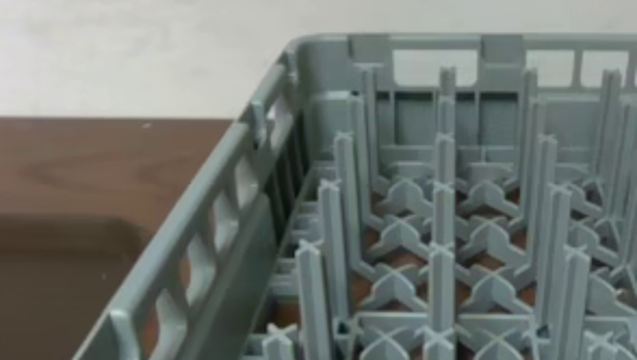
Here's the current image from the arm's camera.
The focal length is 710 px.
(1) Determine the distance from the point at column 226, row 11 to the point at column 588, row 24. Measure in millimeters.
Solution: Around 294 millimeters.
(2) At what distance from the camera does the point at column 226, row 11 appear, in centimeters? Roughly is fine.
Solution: It's about 60 centimeters away.
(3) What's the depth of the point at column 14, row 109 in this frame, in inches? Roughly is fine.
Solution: It's about 27 inches away.
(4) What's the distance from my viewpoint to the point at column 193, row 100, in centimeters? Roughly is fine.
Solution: 64 centimeters.
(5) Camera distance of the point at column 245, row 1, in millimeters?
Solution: Its depth is about 593 millimeters.
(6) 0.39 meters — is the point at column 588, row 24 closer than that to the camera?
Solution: No.
